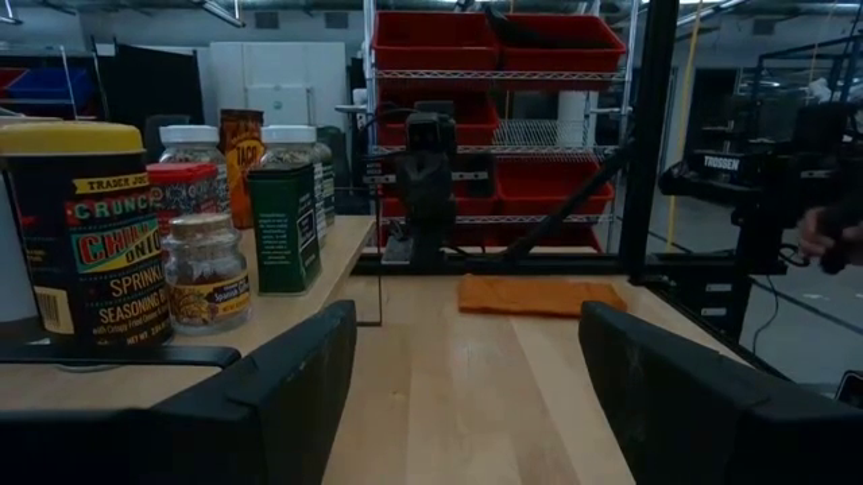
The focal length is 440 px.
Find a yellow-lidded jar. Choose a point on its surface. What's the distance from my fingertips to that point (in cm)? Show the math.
Where the fingertips would meet: pixel (475, 323), depth ≈ 11.0 cm
Yellow-lidded jar: pixel (85, 229), depth ≈ 18.7 cm
Forward = object depth - fingertip depth = 18.7 - 11.0 = 7.7 cm
Right of the fingertips ≈ -16.1 cm
Down from the fingertips ≈ -2.6 cm
Straight-line distance = √(forward² + right² + down²) = √(7.7² + (-16.1)² + (-2.6)²) = 18.0 cm
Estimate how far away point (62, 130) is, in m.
0.181
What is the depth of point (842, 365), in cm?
211.9
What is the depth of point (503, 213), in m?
2.257
